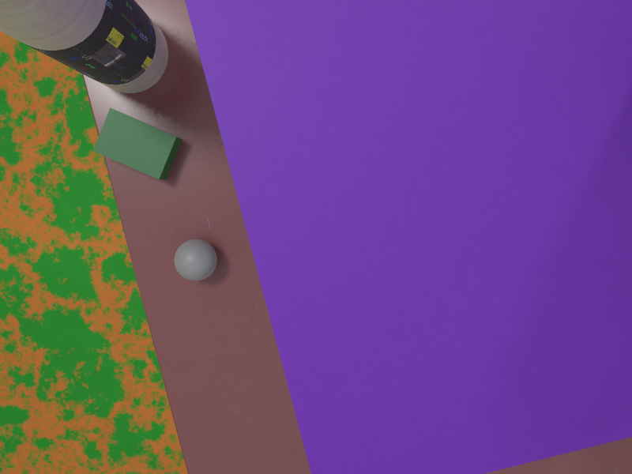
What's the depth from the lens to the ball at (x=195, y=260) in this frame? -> 18.3 inches.
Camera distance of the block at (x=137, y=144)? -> 18.5 inches.
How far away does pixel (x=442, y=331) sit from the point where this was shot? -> 8.4 inches.
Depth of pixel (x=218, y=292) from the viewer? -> 20.0 inches.
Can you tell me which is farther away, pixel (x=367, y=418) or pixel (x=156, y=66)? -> Pixel (x=156, y=66).
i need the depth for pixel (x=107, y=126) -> 18.4 inches.
